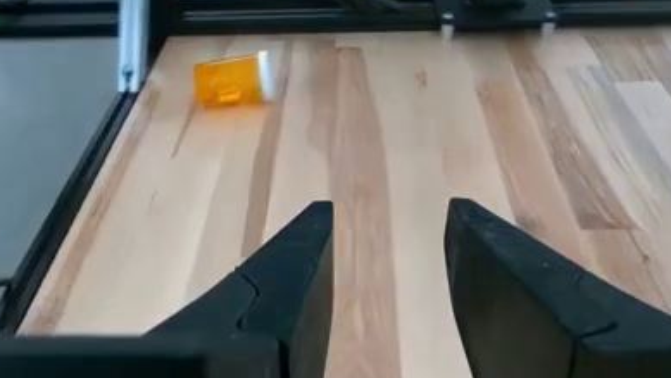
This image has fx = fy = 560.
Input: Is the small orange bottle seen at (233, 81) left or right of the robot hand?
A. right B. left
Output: B
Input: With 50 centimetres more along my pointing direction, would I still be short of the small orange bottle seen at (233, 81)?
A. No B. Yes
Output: A
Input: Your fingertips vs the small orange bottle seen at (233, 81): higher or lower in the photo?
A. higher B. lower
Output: B
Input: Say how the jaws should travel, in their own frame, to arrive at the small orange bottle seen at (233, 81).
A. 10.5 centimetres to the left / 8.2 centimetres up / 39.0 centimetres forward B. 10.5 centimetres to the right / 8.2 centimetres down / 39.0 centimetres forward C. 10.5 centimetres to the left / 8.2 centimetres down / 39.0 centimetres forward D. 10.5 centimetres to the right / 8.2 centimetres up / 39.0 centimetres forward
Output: C
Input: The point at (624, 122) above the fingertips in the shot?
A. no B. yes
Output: B
